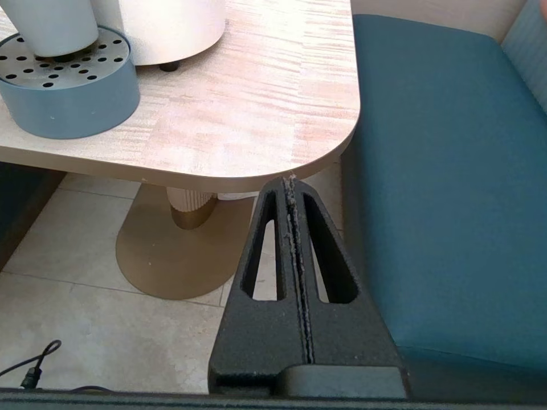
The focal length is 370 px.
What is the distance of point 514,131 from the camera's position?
89.8cm

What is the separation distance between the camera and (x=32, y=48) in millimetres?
296

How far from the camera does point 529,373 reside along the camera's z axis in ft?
1.896

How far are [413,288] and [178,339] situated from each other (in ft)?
2.027

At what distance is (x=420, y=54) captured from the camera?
1.105m

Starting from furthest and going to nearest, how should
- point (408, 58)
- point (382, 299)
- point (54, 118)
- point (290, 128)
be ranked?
1. point (408, 58)
2. point (382, 299)
3. point (290, 128)
4. point (54, 118)

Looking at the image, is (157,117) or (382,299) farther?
(382,299)

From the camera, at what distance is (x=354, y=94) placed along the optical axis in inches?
16.23

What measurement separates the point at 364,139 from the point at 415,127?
12.8 cm

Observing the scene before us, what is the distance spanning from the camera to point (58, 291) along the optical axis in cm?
96.6

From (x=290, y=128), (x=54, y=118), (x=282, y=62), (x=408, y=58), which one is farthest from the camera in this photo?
(x=408, y=58)

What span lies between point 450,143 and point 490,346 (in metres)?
0.457

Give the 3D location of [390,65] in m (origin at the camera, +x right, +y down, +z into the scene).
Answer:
(0.325, -0.394, 1.051)

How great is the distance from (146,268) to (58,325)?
0.862 ft

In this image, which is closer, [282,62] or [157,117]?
[157,117]

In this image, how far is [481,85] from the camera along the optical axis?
1015mm

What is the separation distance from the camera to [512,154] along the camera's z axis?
842 millimetres

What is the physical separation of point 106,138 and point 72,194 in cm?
100.0

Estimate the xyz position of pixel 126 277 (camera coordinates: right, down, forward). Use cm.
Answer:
(-42.4, 20.8, 102.3)

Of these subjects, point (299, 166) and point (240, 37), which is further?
point (240, 37)

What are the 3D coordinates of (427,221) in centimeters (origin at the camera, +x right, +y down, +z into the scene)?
(28.6, 3.0, 70.3)

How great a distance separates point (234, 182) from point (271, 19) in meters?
0.317

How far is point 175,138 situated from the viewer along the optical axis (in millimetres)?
334
